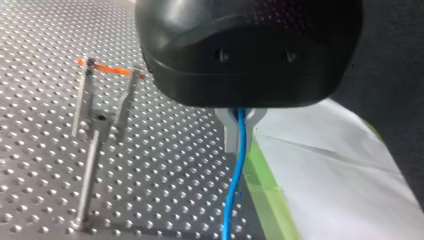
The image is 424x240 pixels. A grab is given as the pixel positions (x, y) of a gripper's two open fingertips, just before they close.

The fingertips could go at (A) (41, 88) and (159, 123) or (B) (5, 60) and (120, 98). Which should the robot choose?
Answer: A

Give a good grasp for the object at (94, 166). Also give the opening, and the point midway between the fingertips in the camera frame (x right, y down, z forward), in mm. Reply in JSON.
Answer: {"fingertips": [[45, 103], [154, 108]], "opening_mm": 69, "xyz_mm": [-72, -15, 200]}

